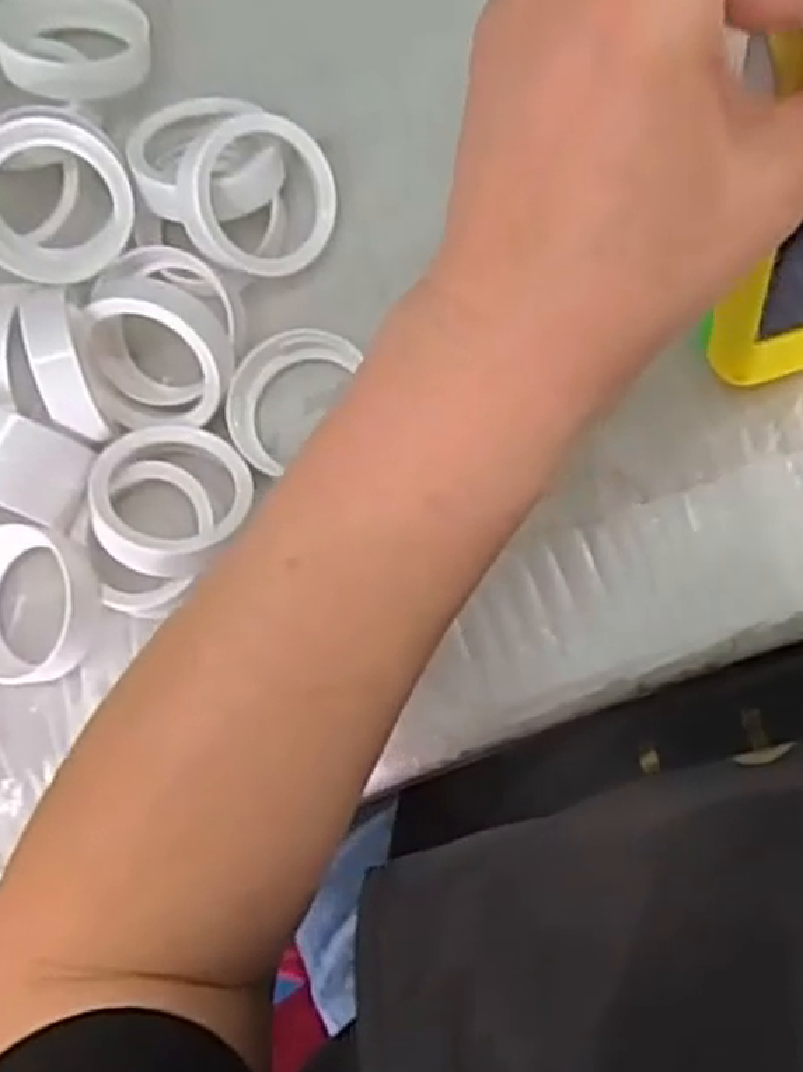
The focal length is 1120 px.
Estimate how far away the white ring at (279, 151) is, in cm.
38.3
